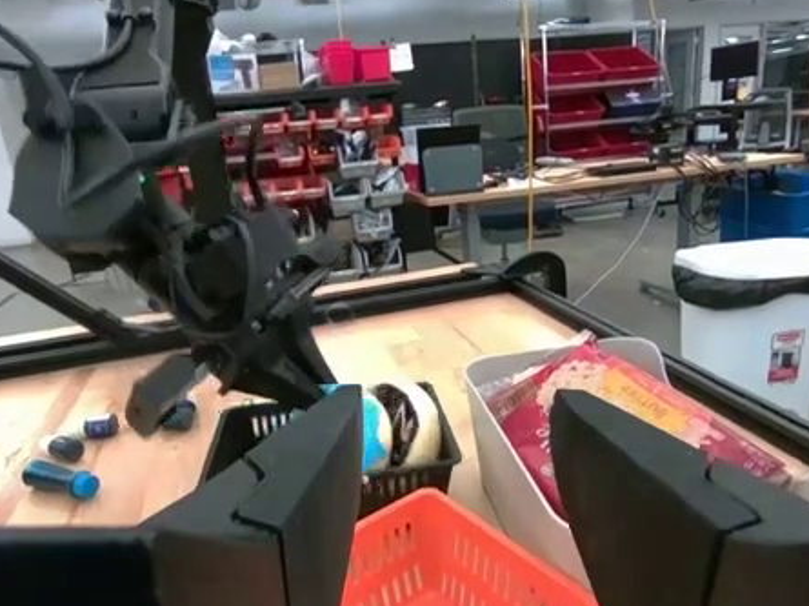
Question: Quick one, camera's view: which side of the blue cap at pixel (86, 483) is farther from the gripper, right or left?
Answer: left

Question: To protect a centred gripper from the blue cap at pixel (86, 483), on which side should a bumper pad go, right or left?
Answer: left

